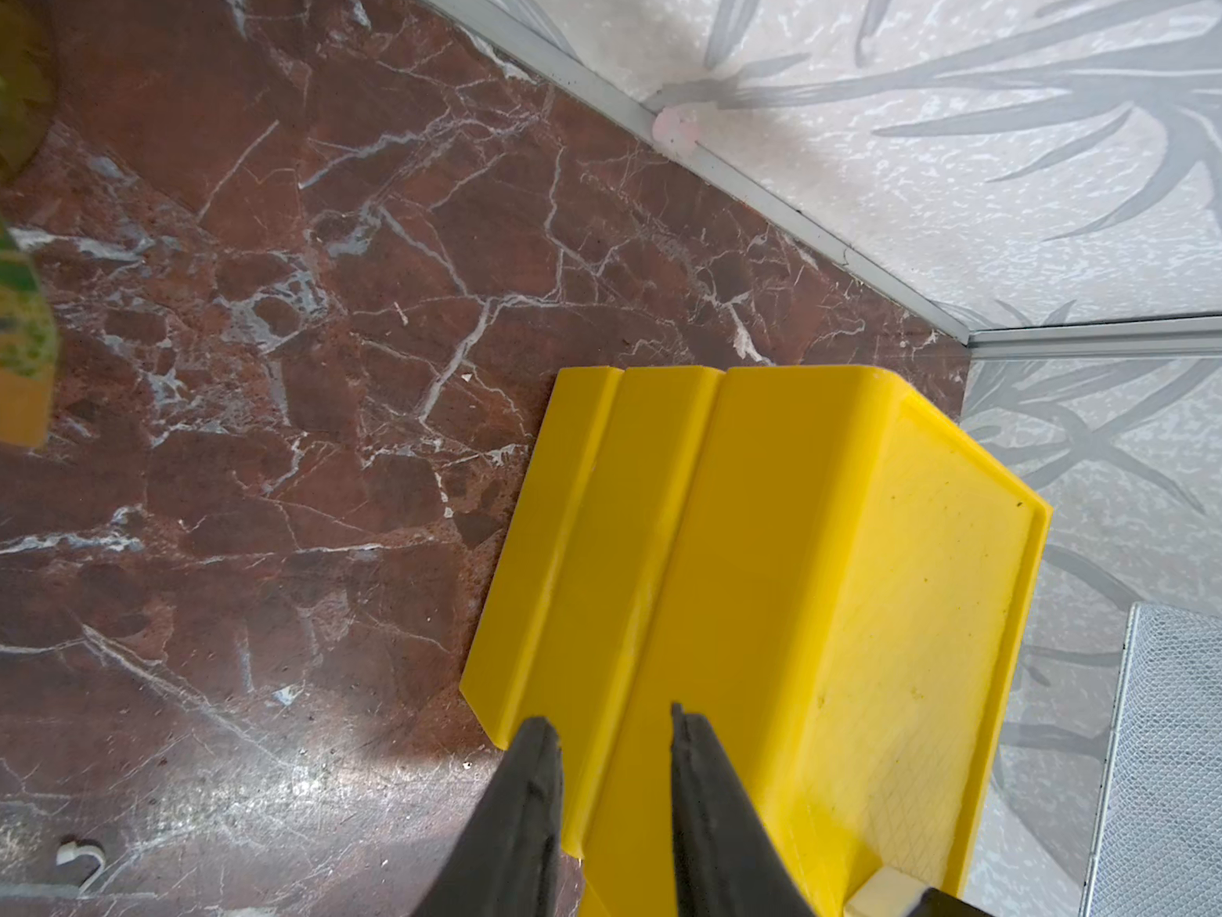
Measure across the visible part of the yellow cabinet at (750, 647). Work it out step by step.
Real size ≈ 27.7 cm
Edge pixels: (492, 587), (1006, 707)
Apparent size = sqrt((1006 - 492)^2 + (707 - 587)^2) = 528 px
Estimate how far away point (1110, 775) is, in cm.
51.1
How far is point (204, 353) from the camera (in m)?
0.25
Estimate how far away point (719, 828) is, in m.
0.07
